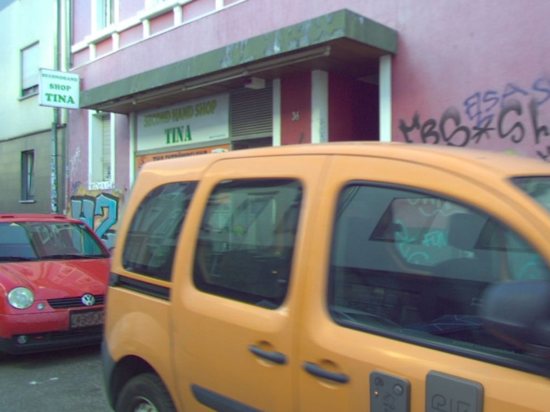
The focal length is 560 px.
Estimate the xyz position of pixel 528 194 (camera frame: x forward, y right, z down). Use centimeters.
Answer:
(156, 74, -3)

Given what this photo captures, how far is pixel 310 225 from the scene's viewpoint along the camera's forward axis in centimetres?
431

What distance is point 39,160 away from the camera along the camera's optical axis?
16.0m

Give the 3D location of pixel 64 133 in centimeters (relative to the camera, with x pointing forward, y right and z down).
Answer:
(1471, -510, -174)

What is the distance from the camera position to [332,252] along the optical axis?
4321 mm

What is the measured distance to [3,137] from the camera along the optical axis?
722 inches

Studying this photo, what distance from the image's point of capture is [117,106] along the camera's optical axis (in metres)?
11.0

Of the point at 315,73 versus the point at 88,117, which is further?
the point at 88,117

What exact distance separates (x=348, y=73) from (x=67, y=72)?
879 centimetres

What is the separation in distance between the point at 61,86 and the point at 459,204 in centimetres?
1316

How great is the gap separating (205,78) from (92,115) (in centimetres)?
593

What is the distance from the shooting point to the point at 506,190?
158 centimetres

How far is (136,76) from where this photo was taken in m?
11.8

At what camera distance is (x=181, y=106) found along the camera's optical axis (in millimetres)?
10621

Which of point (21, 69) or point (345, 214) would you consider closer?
point (345, 214)

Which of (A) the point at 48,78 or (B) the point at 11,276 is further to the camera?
(A) the point at 48,78

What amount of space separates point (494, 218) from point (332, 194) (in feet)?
2.21

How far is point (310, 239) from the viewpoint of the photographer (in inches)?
170

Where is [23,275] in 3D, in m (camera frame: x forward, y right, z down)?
(6.00, -2.44, 0.67)

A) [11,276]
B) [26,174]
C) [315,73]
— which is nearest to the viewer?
[11,276]

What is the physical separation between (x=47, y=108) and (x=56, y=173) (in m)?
1.94

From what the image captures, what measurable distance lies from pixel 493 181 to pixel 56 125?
14.7 meters

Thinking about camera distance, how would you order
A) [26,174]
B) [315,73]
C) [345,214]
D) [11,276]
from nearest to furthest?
[345,214] → [11,276] → [315,73] → [26,174]
